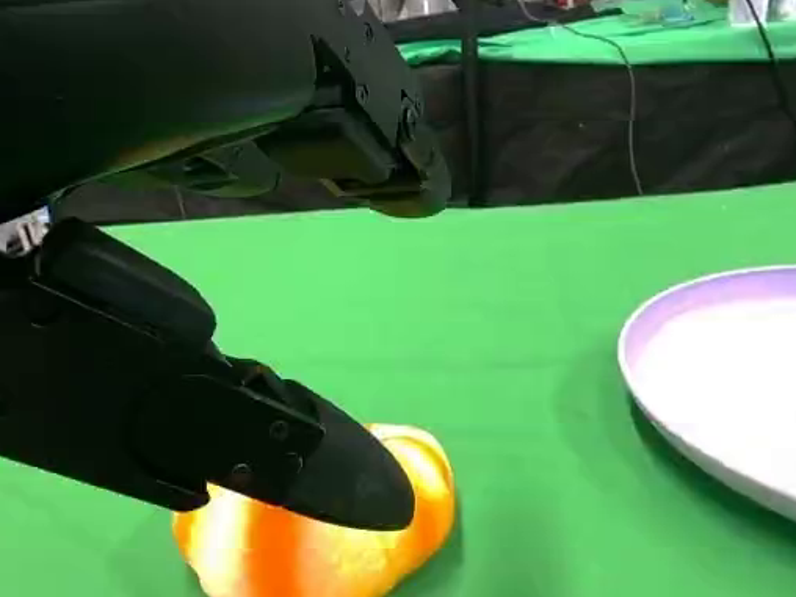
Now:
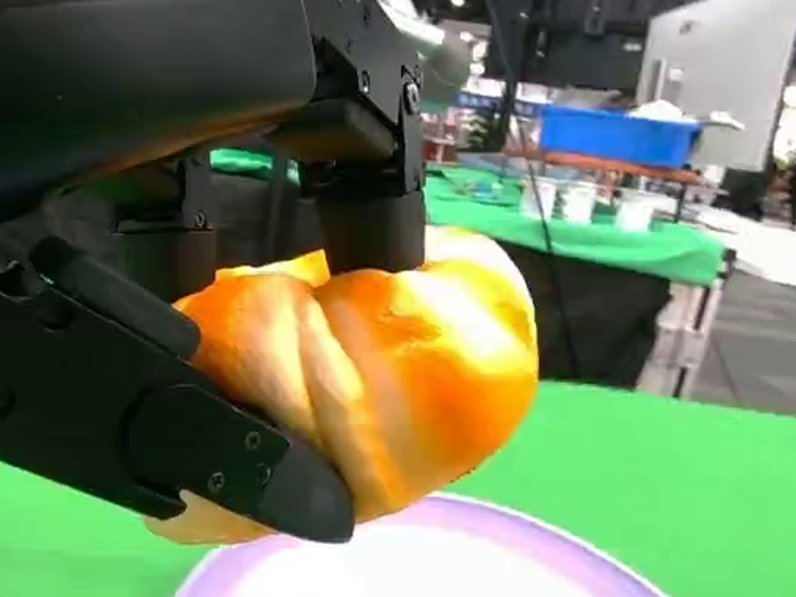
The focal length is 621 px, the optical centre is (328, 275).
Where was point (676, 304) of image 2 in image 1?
out of view
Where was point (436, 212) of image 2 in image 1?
[628, 49]
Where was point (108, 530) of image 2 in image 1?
[512, 342]
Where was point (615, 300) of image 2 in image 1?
out of view
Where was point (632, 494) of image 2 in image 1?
out of view
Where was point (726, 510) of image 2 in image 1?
out of view
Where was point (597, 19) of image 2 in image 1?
out of view
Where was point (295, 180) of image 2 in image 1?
[486, 55]
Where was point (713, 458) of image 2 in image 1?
out of view
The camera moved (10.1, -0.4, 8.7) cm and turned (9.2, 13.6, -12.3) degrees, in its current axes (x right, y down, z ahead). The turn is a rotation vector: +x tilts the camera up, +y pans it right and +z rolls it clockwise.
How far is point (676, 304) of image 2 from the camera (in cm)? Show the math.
Same point in image 1: out of view, so can't triangulate
Estimated depth ≈ 90.8 cm
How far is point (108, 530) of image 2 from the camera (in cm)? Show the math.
Same point in image 1: (512, 342)
Lens distortion: small
With the camera's turn undone = (512, 342) rotated by (-9.2, -13.6, 12.3) degrees = (335, 463)
Parallax in x = 335 - 108 = 227 px
Pixels from centre = 335 - 328 = 7 px
Depth = (focal length × move right - pixels from centre × move ahead) / parallax = (621 × 10.1 - 7 × 8.7) / 227 = (6272.1 - 60.9) / 227 = 6211.2 / 227 = 27.4 cm
